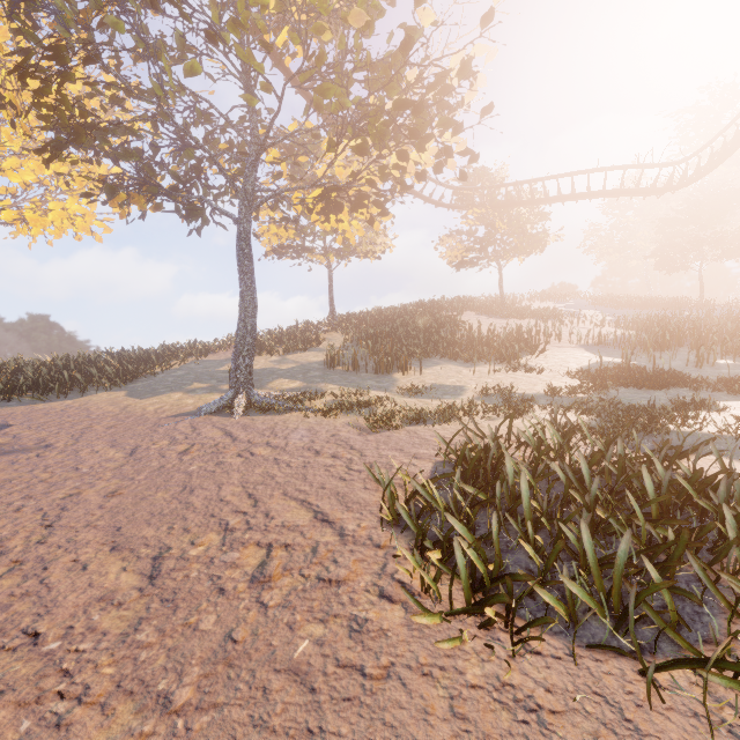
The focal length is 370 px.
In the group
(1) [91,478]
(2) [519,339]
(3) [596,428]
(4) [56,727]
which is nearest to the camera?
(4) [56,727]

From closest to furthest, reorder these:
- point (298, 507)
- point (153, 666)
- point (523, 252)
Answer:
1. point (153, 666)
2. point (298, 507)
3. point (523, 252)

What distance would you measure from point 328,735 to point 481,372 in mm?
14658

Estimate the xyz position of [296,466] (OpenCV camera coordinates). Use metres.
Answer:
(-1.42, 1.86, 7.14)

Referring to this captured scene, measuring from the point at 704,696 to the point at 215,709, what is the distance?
3317 millimetres

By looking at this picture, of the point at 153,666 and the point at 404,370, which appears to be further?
the point at 404,370

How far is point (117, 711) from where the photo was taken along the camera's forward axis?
259 cm

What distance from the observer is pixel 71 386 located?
1502 cm

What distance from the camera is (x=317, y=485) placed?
6285 mm

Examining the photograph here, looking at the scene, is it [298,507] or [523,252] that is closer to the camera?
[298,507]

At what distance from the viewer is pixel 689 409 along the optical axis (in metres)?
9.57

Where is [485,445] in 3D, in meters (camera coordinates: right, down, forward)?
(2.15, 1.41, 6.91)

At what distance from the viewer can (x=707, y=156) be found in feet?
156

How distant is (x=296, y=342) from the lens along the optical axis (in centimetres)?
2309

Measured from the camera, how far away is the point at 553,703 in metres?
2.61

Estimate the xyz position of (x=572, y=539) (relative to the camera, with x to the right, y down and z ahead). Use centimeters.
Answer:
(210, 175, 383)

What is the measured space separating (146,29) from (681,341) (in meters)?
25.0

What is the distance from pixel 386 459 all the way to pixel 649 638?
15.5ft

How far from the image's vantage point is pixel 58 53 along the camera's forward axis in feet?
31.8

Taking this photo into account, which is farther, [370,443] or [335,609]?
[370,443]

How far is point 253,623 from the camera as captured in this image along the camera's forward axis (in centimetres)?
335

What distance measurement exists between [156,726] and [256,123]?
16152 millimetres

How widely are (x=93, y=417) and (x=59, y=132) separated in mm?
13422
